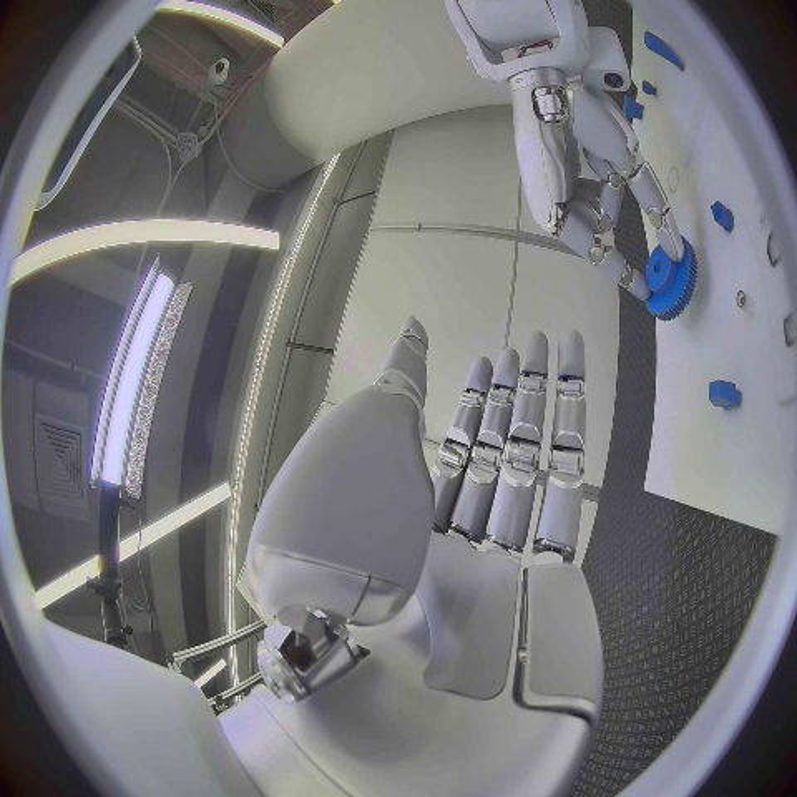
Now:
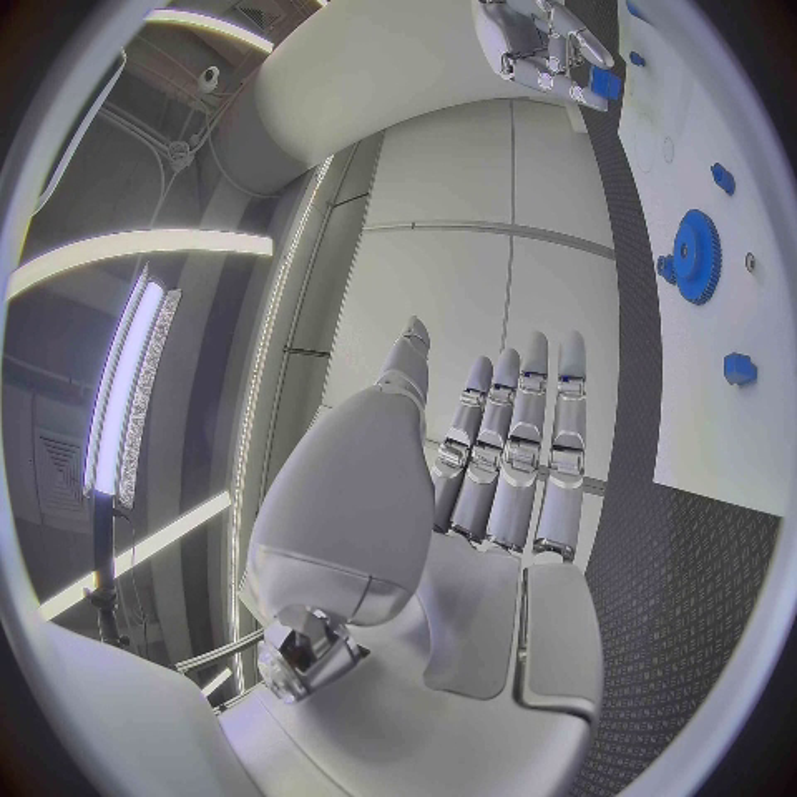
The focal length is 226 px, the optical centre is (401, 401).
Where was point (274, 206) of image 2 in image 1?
[281, 201]
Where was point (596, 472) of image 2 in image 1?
[592, 478]
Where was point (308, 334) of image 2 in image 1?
[311, 330]
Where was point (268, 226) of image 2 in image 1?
[274, 220]
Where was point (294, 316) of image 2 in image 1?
[298, 311]
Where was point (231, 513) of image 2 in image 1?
[230, 505]
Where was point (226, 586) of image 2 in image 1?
[223, 577]
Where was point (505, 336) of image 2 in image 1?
[508, 337]
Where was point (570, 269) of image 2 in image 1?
[572, 278]
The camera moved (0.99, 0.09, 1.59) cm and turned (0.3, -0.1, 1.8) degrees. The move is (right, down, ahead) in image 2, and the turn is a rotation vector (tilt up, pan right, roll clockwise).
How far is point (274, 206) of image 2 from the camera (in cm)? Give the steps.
Same point in image 1: (281, 201)
Lens distortion: too large to triangulate
Depth by eye ≈ 159.6 cm
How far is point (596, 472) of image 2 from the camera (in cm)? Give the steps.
Same point in image 1: (592, 478)
Lens distortion: too large to triangulate
Depth by eye ≈ 64.3 cm
